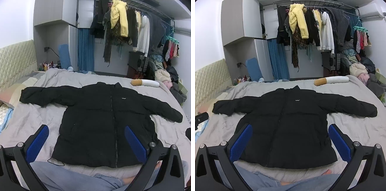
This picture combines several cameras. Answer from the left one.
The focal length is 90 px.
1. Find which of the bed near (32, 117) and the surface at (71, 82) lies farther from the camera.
the surface at (71, 82)
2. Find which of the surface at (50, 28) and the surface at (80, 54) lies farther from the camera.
the surface at (80, 54)
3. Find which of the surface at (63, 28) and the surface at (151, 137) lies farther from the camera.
the surface at (63, 28)
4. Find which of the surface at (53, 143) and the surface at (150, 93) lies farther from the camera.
the surface at (150, 93)
